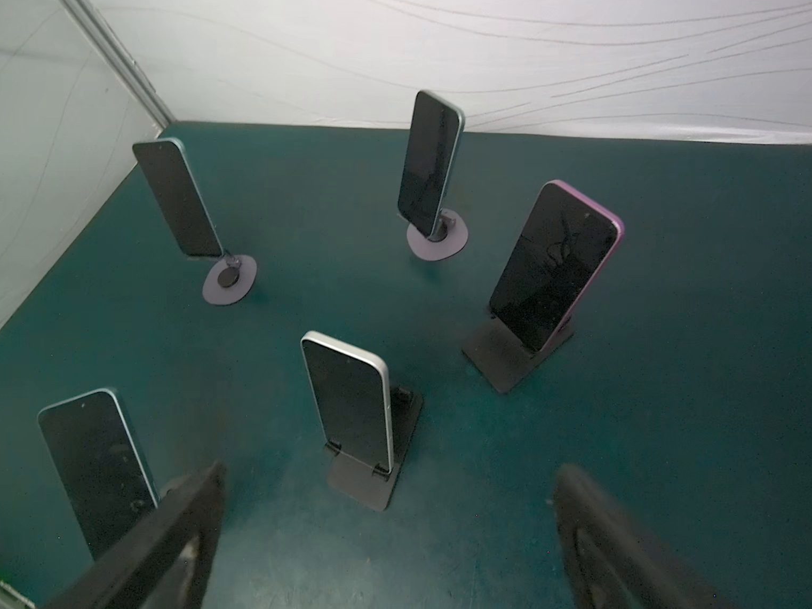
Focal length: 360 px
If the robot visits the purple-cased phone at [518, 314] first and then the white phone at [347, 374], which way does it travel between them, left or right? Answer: left
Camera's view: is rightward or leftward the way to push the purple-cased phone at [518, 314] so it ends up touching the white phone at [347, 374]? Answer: leftward
